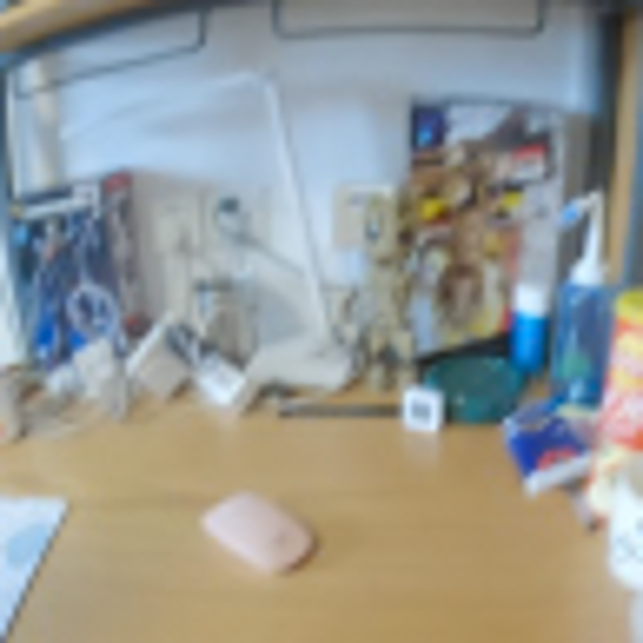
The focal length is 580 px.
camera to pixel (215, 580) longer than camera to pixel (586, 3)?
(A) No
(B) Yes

A

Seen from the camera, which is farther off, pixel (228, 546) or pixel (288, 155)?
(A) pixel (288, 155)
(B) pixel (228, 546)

A

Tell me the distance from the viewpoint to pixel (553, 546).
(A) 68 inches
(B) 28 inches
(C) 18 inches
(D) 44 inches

C

